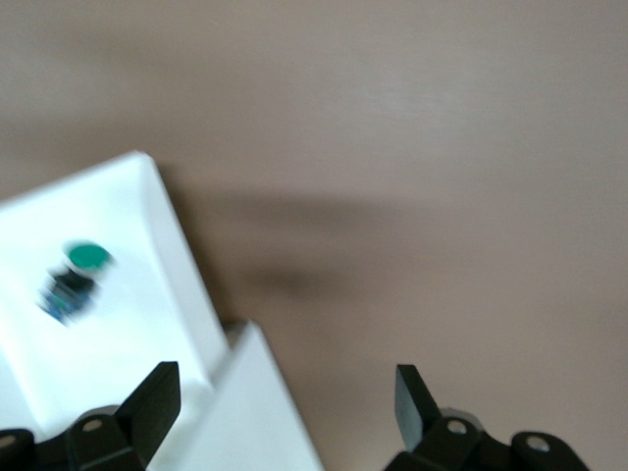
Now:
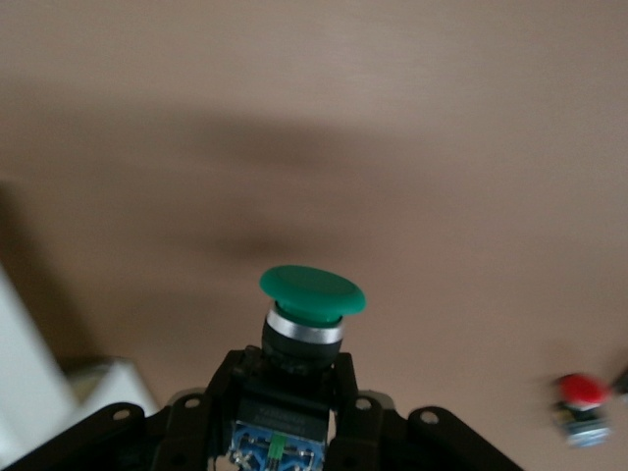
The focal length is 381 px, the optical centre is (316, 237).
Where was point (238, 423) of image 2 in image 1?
moved
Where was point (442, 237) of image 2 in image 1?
[546, 188]
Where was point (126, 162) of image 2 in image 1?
[271, 139]
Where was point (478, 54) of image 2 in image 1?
[569, 21]
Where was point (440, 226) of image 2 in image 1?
[543, 177]
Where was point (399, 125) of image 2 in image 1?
[502, 89]
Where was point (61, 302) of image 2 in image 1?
[208, 267]
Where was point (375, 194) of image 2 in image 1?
[482, 152]
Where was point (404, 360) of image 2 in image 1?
[517, 313]
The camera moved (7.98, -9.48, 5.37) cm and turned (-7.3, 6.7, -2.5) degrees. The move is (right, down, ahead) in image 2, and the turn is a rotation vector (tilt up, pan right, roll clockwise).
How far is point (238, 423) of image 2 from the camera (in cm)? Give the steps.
Match in image 1: it moved, so can't triangulate
Estimated depth ≈ 13.5 cm
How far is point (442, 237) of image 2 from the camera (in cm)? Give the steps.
Match in image 1: (546, 188)
Lens distortion: small
Without the rotation = (546, 188) rotated by (7.3, -6.7, 2.5) degrees = (496, 151)
Parallax in y = 151 - 237 = -86 px
Pixels from centre = 151 - 237 = -86 px
Depth = (focal length × move down - pixels from centre × move ahead) / parallax = (381 × (-9.48) - (-86) × 5.37) / (-86) = (-3611.88 - (-461.82)) / (-86) = -3150.06 / (-86) = 36.6 cm
